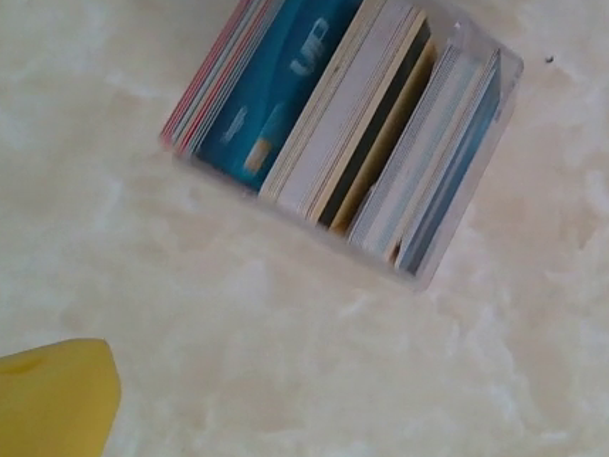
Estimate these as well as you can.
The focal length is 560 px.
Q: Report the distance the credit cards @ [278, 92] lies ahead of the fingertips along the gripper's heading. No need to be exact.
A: 118 millimetres
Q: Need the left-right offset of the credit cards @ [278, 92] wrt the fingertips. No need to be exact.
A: 40 millimetres left
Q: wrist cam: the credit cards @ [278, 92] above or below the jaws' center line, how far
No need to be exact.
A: 10 millimetres up
